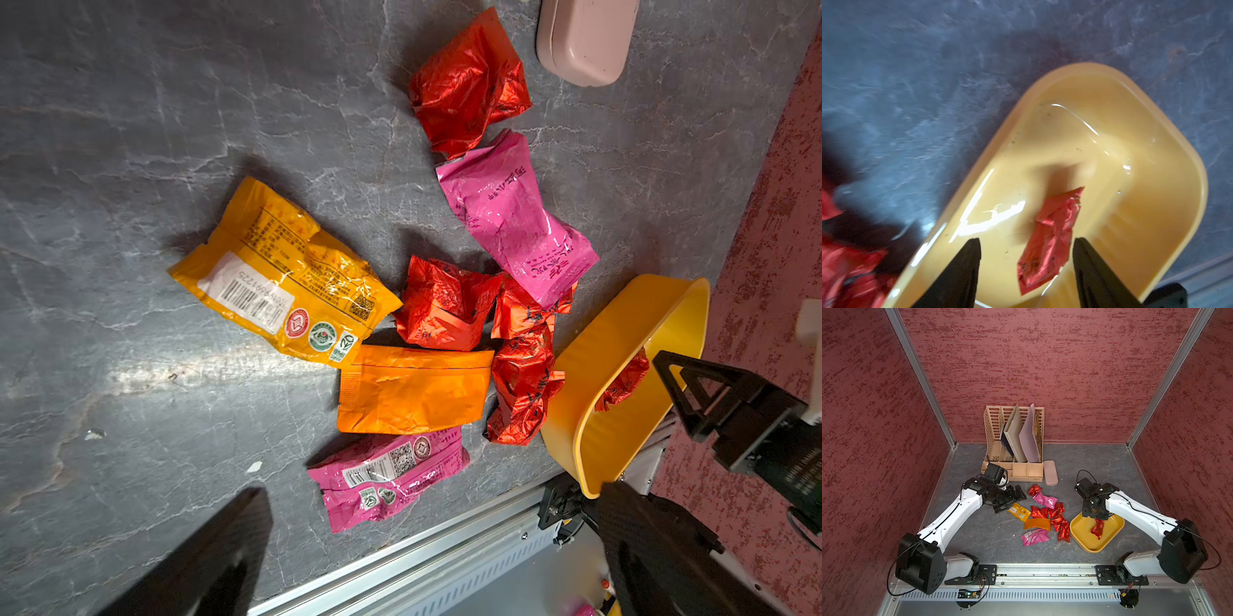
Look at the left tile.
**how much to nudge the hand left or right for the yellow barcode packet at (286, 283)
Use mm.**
That's 69 mm left.

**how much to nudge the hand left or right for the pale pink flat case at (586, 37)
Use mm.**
That's 98 mm right.

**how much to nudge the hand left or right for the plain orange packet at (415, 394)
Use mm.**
That's 12 mm left.

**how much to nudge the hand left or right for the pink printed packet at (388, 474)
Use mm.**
That's 31 mm left.

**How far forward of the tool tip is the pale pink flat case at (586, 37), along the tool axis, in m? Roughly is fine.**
Something like 0.21 m.

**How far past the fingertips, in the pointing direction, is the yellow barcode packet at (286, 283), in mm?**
Looks like 87 mm.

